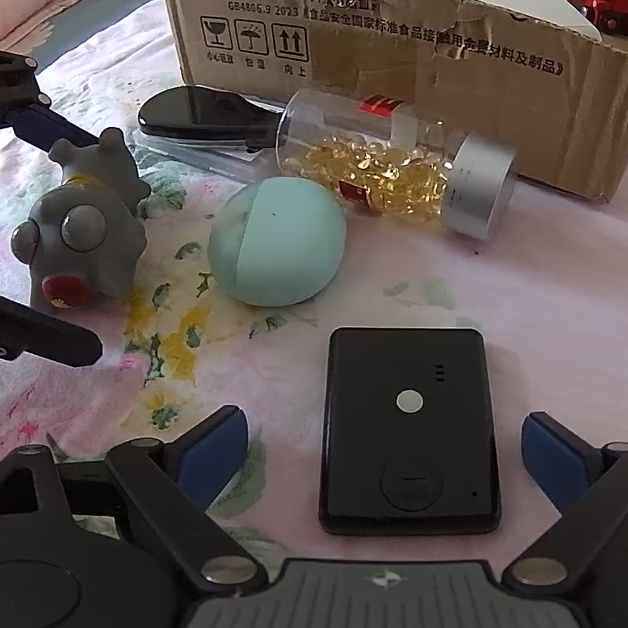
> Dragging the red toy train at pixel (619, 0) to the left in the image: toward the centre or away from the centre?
Toward the centre.
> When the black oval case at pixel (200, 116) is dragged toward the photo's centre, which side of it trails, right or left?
Left.
